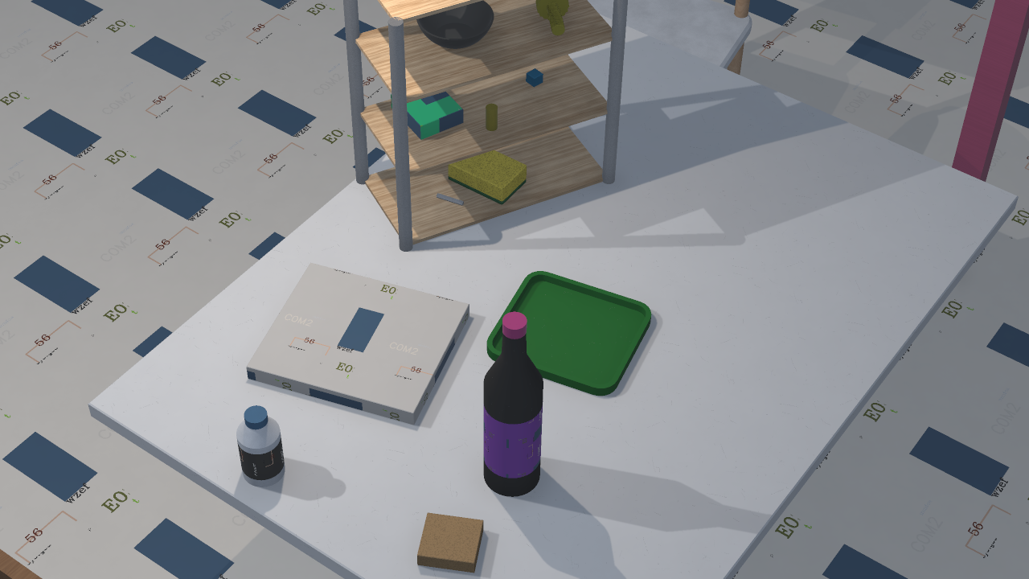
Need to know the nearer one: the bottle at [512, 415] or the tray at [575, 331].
bottle

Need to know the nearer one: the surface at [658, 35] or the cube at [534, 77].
cube at [534, 77]

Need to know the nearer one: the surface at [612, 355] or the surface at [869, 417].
surface at [612, 355]

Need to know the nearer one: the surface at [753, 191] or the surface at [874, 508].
surface at [753, 191]

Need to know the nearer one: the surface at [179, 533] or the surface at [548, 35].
surface at [548, 35]

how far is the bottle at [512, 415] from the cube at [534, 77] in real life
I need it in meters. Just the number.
0.68

